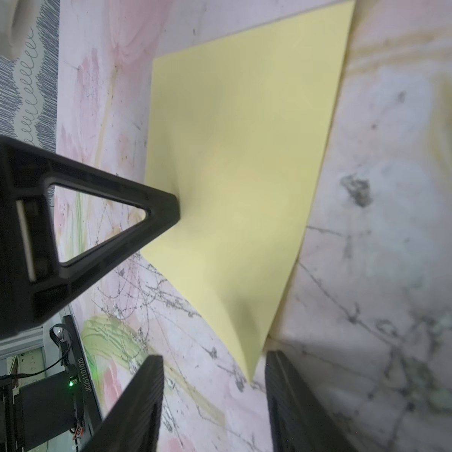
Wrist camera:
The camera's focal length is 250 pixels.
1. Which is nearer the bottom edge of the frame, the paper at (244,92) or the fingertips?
the fingertips
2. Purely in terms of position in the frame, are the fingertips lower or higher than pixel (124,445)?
higher
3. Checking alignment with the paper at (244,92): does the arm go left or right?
right
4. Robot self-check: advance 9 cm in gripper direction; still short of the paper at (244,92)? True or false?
false
